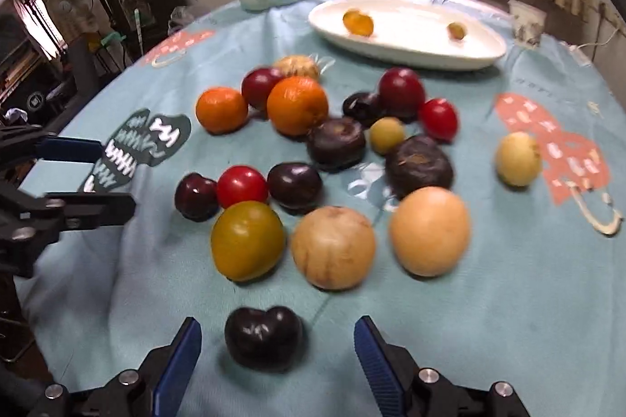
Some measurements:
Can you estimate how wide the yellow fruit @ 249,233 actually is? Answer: ~3.8 centimetres.
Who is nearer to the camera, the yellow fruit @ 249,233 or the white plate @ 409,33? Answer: The yellow fruit.
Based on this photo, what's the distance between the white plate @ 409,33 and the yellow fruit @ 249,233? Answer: ~35.1 centimetres.
